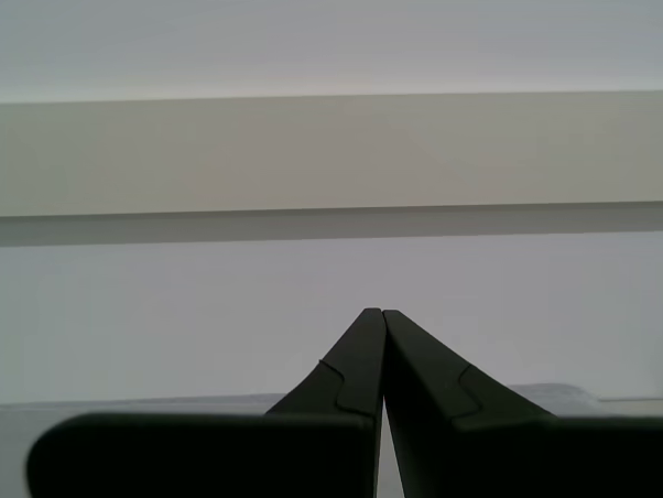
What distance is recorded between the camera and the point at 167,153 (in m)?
0.44

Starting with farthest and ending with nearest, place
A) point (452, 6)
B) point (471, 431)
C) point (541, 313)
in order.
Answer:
point (541, 313)
point (452, 6)
point (471, 431)

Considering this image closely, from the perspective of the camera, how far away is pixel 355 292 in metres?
0.54

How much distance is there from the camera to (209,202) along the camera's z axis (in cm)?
45.2

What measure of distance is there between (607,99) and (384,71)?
0.22m

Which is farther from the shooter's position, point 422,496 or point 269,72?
point 269,72

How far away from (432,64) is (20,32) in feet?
1.40

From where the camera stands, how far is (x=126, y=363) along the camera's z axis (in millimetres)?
587

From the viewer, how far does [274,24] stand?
0.44 meters

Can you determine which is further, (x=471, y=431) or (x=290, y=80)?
(x=290, y=80)

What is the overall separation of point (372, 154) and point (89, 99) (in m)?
0.29

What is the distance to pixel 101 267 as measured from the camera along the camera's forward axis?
1.776 ft

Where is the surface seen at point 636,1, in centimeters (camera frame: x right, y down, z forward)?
(30.6, -24.9, 41.8)

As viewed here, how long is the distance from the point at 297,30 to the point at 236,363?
0.42 metres

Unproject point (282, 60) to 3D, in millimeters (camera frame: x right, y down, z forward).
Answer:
(-51, -196, 445)

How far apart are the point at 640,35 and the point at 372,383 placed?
533 mm

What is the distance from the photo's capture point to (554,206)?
488 millimetres

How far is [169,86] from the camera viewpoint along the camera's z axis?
1.493ft

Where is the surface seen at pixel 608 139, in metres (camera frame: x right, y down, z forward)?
(0.280, -0.111, 0.422)

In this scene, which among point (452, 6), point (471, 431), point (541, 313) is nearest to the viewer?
point (471, 431)

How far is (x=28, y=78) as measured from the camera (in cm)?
45.9

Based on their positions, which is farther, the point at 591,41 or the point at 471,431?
the point at 591,41

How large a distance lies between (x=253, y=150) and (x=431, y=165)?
0.591 ft
